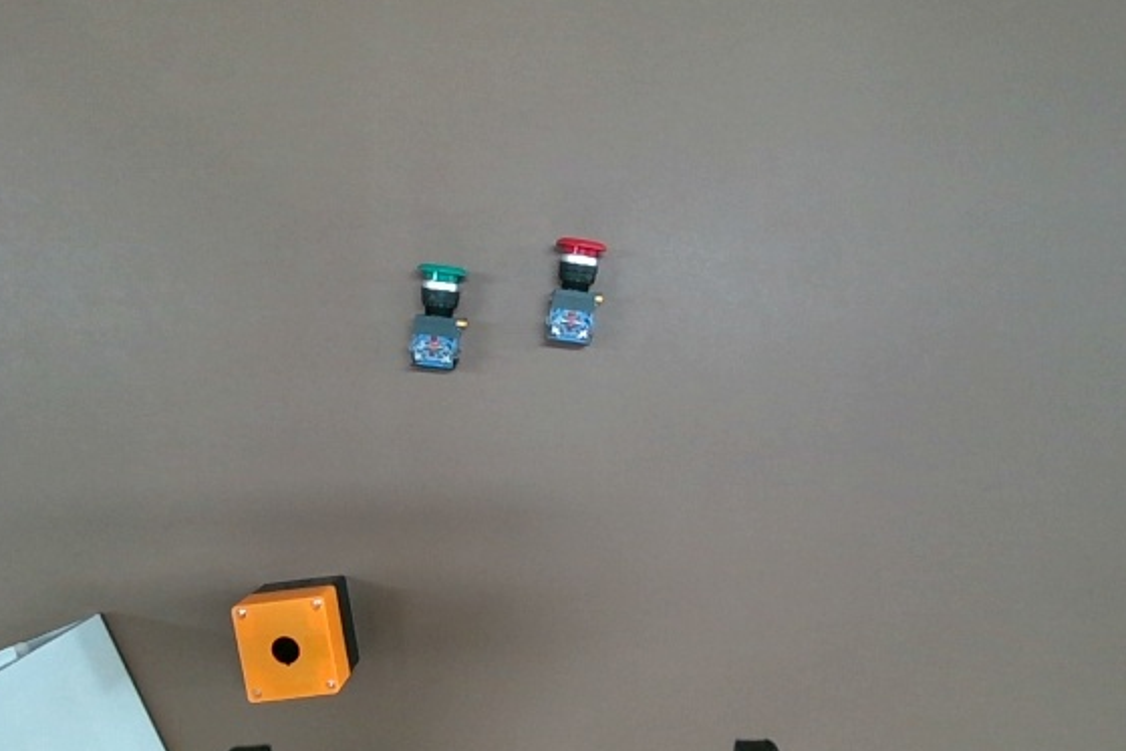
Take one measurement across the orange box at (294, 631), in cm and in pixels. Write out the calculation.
Actual size ≈ 8.7 cm
Opposite edges: (286, 583), (305, 694)
Apparent size = √((305 - 286)² + (694 - 583)²) = 113 px
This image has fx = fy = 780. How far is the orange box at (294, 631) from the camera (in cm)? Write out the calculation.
Depth = focal length · actual size / apparent size = 780 · 8.7 / 113 = 60.1 cm
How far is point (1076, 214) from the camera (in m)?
0.606
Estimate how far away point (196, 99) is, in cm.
59.9
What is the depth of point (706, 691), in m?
0.665
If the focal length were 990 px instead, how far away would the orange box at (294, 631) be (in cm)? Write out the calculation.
Depth = focal length · actual size / apparent size = 990 · 8.7 / 113 = 76.2 cm
